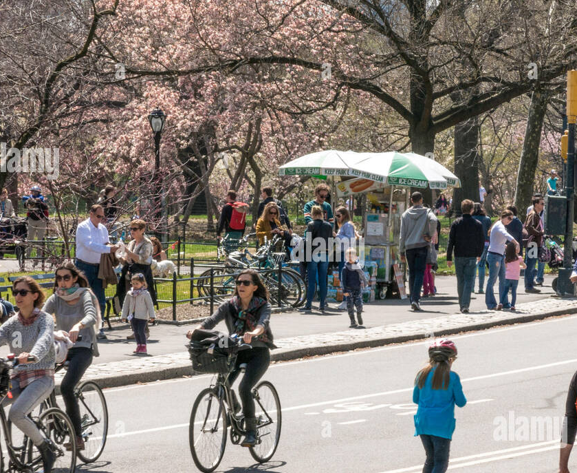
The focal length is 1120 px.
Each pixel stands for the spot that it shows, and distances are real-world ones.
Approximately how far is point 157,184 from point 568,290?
9.11m

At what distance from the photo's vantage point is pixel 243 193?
42813mm

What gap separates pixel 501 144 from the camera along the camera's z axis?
37124mm

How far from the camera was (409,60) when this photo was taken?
25.6 meters

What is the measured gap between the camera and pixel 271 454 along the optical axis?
33.6ft

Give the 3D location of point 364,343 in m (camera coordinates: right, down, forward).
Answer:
(1.17, 1.66, 17.28)

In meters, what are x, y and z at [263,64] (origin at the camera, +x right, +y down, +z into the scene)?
(-0.58, -4.07, 26.87)

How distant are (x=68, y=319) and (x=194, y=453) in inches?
68.8

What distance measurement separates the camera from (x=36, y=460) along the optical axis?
8899 millimetres

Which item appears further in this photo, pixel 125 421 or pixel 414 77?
pixel 414 77

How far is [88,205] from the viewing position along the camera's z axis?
90.0ft

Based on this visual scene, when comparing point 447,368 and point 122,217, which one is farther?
point 122,217

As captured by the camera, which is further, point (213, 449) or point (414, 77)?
point (414, 77)

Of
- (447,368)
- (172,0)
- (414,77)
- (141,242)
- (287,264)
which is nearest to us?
(447,368)

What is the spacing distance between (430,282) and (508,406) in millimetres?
11017

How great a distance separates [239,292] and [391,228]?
12.9m

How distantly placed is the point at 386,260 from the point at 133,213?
5674mm

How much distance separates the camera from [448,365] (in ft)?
27.5

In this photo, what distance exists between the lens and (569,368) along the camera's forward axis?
48.5 feet

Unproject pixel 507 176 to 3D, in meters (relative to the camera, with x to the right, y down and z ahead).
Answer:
(9.94, -2.72, 50.91)

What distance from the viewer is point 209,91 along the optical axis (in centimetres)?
3857

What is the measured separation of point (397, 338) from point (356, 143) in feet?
68.4

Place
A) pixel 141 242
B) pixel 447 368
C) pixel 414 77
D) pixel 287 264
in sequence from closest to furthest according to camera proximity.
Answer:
1. pixel 447 368
2. pixel 141 242
3. pixel 287 264
4. pixel 414 77
